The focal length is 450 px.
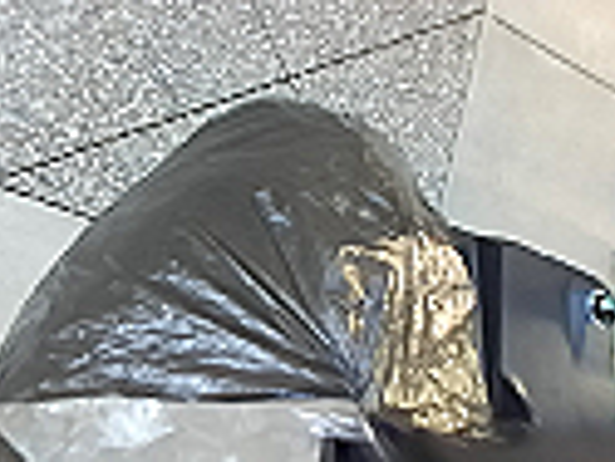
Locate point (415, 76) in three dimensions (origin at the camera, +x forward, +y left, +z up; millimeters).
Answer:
(1030, -243, 351)

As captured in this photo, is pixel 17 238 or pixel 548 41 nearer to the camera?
pixel 17 238

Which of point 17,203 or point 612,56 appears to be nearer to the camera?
point 17,203

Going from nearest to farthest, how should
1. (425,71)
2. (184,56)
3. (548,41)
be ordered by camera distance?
(184,56), (425,71), (548,41)

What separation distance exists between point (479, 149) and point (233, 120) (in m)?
0.845

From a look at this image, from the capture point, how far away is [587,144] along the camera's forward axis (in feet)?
4.038

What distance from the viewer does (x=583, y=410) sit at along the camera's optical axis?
637 millimetres

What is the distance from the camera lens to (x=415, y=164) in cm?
98.4

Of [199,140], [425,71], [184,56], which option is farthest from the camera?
[425,71]

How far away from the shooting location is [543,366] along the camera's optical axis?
631 mm

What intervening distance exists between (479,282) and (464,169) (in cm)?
45.1

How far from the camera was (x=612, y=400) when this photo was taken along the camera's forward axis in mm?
666

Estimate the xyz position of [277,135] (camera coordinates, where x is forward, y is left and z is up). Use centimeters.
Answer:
(30.6, 2.1, 6.6)

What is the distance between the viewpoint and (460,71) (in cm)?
108.7

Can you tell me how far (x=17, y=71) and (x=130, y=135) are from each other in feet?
0.654

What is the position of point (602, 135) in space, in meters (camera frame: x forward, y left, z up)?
(1.262, -0.791, 0.259)

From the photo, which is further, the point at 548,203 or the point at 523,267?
the point at 548,203

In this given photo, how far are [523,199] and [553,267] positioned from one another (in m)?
0.455

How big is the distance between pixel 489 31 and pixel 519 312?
81.2 cm

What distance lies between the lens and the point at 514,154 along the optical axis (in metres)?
1.114

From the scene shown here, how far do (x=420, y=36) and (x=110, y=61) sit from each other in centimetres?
69.1

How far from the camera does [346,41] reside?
96.8cm

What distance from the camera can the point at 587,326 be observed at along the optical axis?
0.683m
